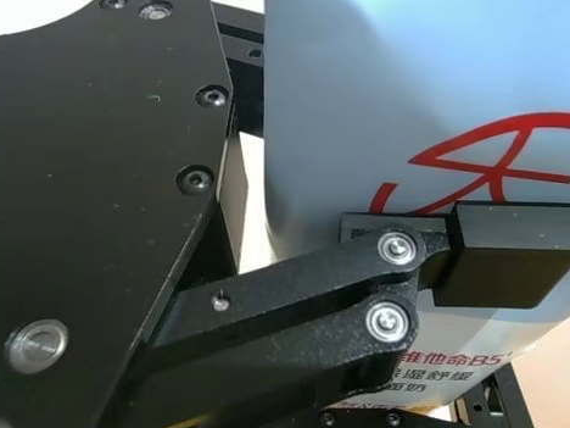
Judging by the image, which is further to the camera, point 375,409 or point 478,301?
point 375,409

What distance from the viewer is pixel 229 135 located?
71 mm

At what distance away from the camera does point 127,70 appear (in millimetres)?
76

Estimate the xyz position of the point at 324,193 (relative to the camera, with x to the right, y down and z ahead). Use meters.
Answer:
(0.006, -0.003, 0.069)

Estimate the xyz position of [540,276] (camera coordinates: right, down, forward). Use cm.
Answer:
(3.9, 1.0, 7.1)

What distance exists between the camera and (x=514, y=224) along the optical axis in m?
0.065

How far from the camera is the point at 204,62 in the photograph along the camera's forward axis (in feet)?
0.265

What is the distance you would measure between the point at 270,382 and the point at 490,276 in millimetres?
38

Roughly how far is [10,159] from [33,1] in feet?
1.687

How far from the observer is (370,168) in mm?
64

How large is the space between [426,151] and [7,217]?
2.09 inches

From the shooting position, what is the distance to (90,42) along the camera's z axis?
0.080 metres

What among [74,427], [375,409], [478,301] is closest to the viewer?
[74,427]

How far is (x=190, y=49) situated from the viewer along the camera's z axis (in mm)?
79

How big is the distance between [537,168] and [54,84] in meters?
0.070

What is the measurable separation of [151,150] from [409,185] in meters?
0.036

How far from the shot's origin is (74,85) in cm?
7.4

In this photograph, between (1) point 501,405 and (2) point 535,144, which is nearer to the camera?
(2) point 535,144

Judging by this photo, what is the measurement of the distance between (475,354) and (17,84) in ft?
0.319

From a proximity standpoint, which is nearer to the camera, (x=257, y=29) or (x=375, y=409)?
(x=257, y=29)

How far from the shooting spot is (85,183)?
2.52 inches

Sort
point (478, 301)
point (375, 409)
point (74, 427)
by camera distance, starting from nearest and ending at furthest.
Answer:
point (74, 427) → point (478, 301) → point (375, 409)

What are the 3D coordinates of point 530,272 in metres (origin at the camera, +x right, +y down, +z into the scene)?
(0.037, 0.009, 0.069)
